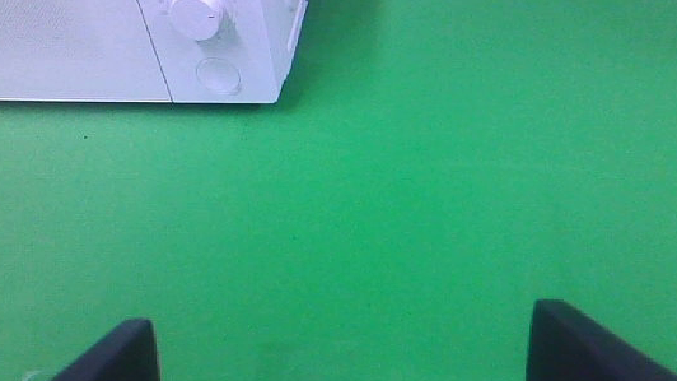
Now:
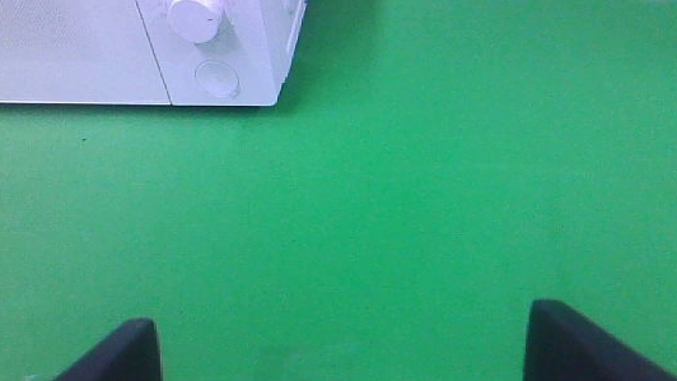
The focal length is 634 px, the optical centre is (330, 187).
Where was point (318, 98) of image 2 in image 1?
[319, 96]
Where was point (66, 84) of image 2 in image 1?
[67, 82]
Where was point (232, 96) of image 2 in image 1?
[233, 93]
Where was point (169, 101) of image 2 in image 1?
[170, 98]
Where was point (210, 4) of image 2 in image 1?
[211, 2]
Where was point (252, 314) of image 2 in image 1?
[253, 311]
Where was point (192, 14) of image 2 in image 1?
[193, 12]
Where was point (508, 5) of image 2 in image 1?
[509, 3]
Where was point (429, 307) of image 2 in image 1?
[430, 305]
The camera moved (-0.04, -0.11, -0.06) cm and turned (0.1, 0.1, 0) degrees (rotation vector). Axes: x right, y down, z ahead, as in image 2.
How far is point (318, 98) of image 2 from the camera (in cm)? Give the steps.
In image 1: (319, 96)
Lens distortion: small
Without the rotation = (319, 96) rotated by (-0.1, -0.1, 0) degrees = (318, 97)
Shift in y = 97 - 98 = -1 px, too small to triangulate
Depth ≈ 55.2 cm
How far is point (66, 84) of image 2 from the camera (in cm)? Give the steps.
In image 1: (67, 82)
Lens distortion: small
Without the rotation = (67, 82) rotated by (-0.1, -0.1, 0) degrees = (66, 83)
Shift in y = 83 - 84 = -1 px, too small to triangulate
Depth ≈ 53.3 cm
